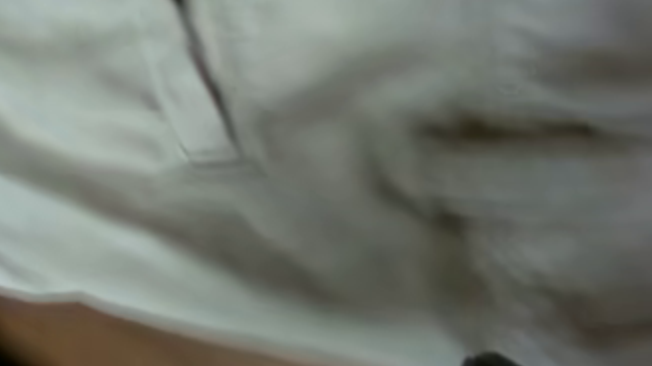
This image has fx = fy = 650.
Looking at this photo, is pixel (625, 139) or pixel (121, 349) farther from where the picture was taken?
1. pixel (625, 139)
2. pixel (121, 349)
2
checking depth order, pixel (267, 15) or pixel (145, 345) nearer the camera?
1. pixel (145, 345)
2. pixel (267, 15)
2
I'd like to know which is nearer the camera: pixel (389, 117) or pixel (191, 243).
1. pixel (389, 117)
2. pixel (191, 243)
1
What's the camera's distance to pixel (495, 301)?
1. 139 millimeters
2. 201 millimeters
2
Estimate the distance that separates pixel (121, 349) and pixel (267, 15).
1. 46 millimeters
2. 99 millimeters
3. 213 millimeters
3
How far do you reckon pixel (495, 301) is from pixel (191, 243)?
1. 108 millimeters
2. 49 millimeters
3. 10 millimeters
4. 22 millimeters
1
